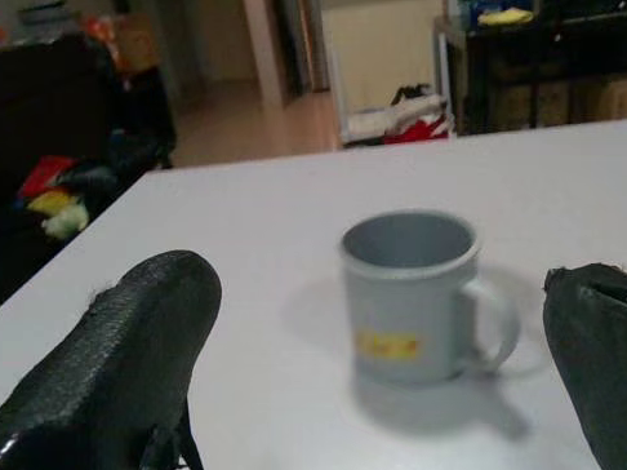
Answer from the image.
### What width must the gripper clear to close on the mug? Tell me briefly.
Roughly 0.08 m.

